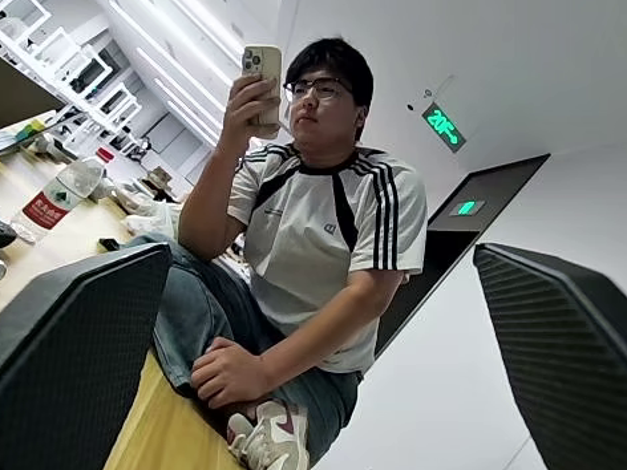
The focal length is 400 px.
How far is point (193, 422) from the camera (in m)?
0.649
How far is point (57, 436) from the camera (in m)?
0.063
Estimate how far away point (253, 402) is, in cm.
72.5
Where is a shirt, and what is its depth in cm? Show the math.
Location: (320, 225)
Edge pixels: (245, 255), (416, 173)
Apparent span = √((416 - 245)² + (255 - 173)²) = 190 px
Actual span ≈ 45.3 cm
Distance from the camera = focal length × actual span / apparent span = 400 × 45.3 / 190 = 95.4 cm
